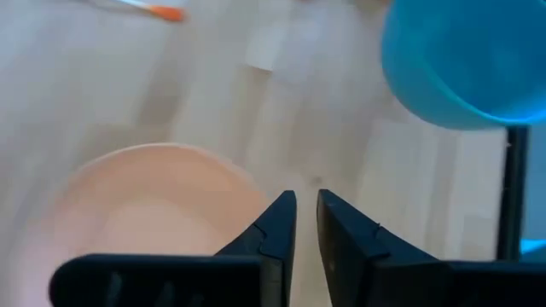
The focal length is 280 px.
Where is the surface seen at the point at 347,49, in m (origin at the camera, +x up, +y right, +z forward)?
(0.152, 0.102, 0.390)

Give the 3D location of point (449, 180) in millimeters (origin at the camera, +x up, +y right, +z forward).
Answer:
(-32, 231, 364)

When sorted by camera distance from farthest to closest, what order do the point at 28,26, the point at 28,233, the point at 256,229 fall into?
the point at 28,26 > the point at 28,233 > the point at 256,229

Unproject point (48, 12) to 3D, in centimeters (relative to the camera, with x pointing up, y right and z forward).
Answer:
(18.2, -28.8, 34.6)

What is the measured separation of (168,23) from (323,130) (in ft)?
0.825

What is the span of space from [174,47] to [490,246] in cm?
48.5

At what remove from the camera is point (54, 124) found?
31.9cm

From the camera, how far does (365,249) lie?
2.42 inches

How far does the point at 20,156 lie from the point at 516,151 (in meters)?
0.629

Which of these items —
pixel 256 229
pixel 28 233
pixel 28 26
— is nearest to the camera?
pixel 256 229

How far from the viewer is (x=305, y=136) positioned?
0.353 m

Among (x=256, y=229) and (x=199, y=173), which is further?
(x=199, y=173)

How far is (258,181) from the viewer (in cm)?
33.3

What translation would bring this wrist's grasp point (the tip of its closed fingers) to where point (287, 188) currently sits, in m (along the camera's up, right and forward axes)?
(-0.019, 0.004, 0.226)

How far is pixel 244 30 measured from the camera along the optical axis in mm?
376

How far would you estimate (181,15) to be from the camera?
36.9 centimetres

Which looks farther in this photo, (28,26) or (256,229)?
(28,26)

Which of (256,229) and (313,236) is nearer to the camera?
(256,229)

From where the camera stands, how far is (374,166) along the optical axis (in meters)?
0.356

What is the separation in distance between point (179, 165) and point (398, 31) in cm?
25.5

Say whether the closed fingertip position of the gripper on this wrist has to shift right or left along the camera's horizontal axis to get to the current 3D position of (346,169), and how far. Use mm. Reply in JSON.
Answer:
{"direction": "right", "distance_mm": 80}

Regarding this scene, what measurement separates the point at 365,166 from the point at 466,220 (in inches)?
5.89

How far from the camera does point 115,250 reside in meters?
0.298

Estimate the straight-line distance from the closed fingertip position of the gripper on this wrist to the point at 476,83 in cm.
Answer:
21.5

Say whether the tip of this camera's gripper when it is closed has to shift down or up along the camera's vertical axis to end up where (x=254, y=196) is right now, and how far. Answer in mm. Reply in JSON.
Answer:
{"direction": "down", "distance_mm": 27}

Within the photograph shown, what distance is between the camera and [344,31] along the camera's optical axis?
39.6cm

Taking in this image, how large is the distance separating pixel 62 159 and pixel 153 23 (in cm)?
20.5
